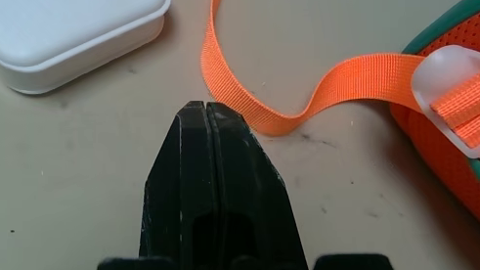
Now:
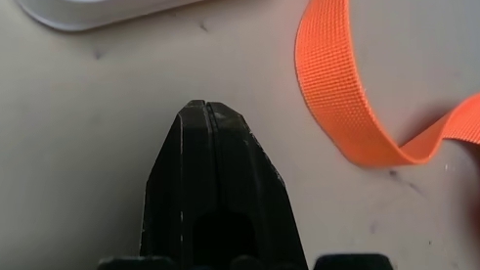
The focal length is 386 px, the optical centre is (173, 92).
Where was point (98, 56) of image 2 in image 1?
[63, 106]
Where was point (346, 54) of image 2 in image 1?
[225, 59]
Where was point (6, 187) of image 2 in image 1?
[16, 196]
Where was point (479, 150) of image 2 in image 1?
[380, 105]
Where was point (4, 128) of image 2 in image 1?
[9, 161]
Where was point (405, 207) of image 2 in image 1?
[323, 160]
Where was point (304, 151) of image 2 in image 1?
hidden
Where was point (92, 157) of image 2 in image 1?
[68, 167]
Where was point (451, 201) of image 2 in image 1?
[364, 147]
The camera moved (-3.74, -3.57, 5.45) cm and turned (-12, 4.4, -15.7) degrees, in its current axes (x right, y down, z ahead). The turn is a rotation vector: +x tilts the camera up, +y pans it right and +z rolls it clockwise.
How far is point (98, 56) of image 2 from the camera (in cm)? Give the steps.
Same point in image 1: (63, 106)
Lens distortion: small
Corrected for the turn = (63, 106) rotated by (12, -4.4, 15.7) degrees = (39, -12)
Parallax in y = -12 − 56 = -68 px
Pixels from centre = -12 − 92 = -104 px
Depth = (focal length × move down − pixels from centre × move ahead) ÷ parallax = (386 × (-3.57) − (-104) × 5.45) ÷ (-68) = (-1378.02 − (-566.8)) ÷ (-68) = -811.22 ÷ (-68) = 11.9 cm
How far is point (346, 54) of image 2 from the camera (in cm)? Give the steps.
Same point in image 1: (225, 59)
Lens distortion: small
Corrected for the turn = (225, 59) rotated by (12, -4.4, 15.7) degrees = (215, -12)
Parallax in x = 215 − 346 = -131 px
Pixels from centre = 215 − 173 = 42 px
Depth = (focal length × move right − pixels from centre × move ahead) ÷ parallax = (386 × (-3.74) − 42 × 5.45) ÷ (-131) = (-1443.64 − 228.9) ÷ (-131) = -1672.54 ÷ (-131) = 12.8 cm
